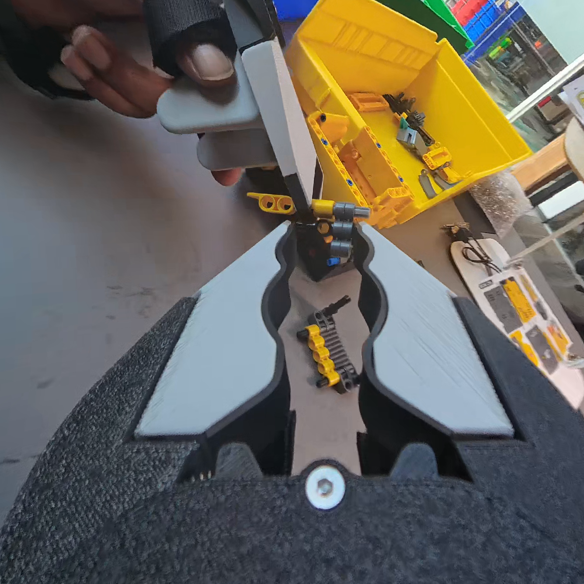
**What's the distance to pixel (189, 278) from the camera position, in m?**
0.211m.

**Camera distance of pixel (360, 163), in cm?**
Pixel (360, 163) sits about 26.7cm away.

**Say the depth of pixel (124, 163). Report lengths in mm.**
Maybe 220mm.

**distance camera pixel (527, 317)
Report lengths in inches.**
15.8in.

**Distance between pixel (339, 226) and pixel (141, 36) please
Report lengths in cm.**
13.9cm or so.

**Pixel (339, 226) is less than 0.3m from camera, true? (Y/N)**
Y

